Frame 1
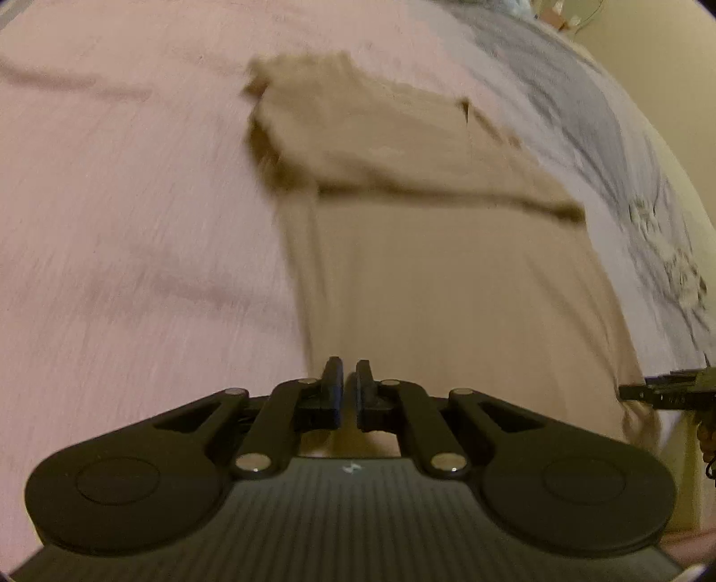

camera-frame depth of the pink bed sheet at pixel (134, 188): 16.0 centimetres
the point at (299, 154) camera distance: 20.5 centimetres
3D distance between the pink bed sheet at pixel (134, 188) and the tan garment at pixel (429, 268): 19.5 centimetres
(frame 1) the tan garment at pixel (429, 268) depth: 21.2 centimetres
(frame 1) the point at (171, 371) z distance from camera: 12.6 centimetres
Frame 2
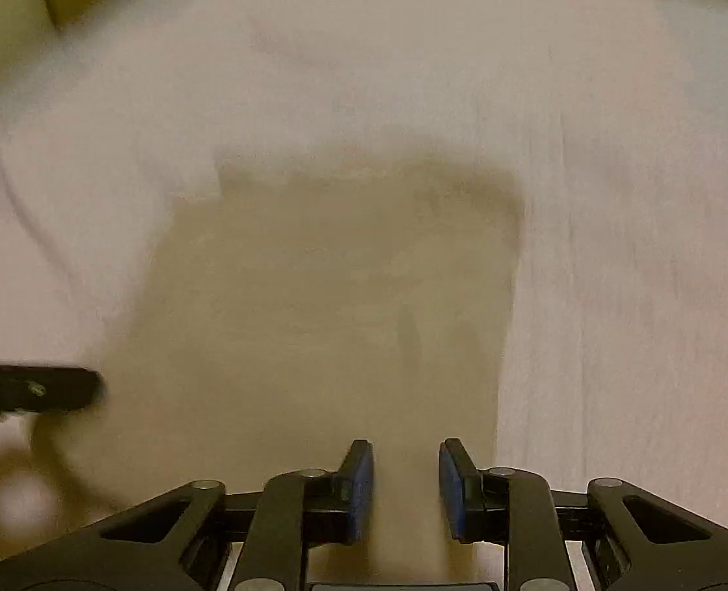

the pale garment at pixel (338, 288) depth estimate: 25.2 centimetres
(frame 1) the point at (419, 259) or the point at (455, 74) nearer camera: the point at (419, 259)
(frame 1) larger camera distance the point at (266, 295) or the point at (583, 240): the point at (583, 240)
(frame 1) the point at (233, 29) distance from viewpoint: 28.4 centimetres
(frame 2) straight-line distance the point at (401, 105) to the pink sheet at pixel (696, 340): 28.9 centimetres
